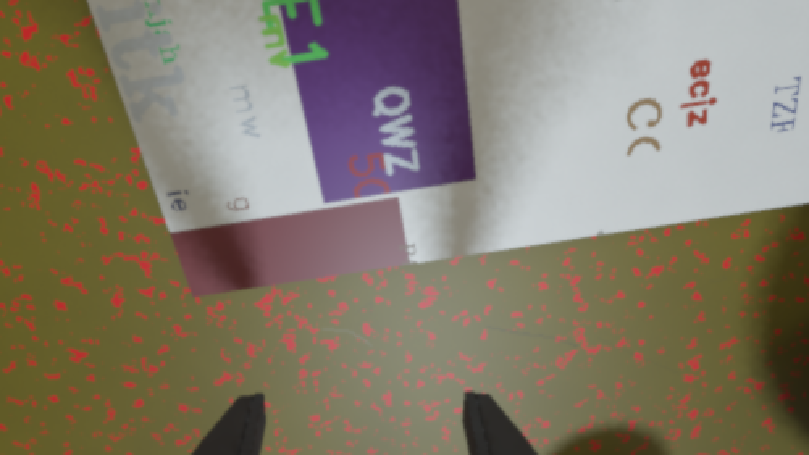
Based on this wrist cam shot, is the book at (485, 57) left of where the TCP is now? nope
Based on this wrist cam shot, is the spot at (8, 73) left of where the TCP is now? yep
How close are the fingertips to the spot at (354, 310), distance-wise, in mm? 47 mm
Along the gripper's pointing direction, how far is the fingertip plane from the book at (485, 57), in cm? 2.0 cm
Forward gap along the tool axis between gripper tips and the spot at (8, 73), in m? 0.044 m
